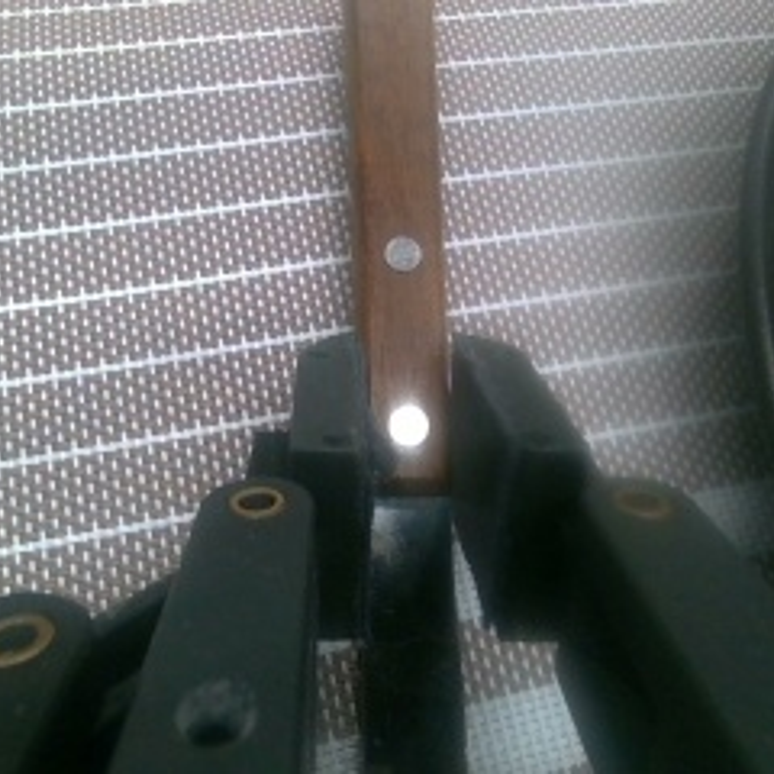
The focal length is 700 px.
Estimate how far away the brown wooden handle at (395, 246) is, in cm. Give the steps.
Actual span ≈ 1.2 cm
Edges: (357, 247), (441, 245)
Span in the image = √((441 - 357)² + (247 - 245)²) = 84 px
Depth = focal length × actual span / span in the image = 700 × 1.2 / 84 = 10.0 cm
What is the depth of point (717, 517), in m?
0.11
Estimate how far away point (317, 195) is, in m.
0.12
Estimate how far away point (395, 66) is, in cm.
10.9
